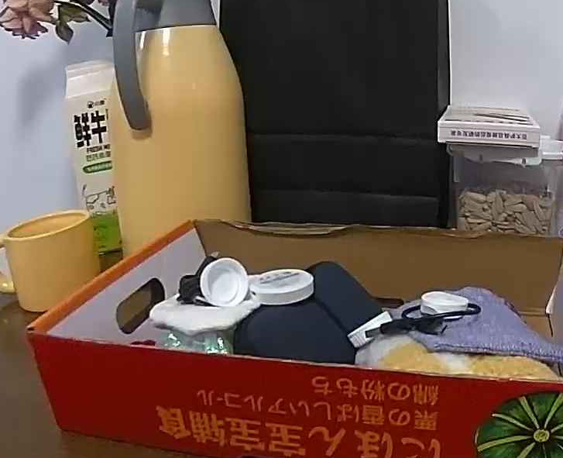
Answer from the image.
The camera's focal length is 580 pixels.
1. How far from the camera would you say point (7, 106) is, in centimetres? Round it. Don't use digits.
Ninety-two centimetres.
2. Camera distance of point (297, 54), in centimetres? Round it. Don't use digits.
Sixty-one centimetres.
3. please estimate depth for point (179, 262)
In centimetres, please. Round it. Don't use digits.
Forty-eight centimetres.
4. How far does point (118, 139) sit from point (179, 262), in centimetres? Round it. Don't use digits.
Fifteen centimetres.
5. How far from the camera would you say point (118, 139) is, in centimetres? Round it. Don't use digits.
Fifty-four centimetres.
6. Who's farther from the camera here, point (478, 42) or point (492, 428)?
Point (478, 42).
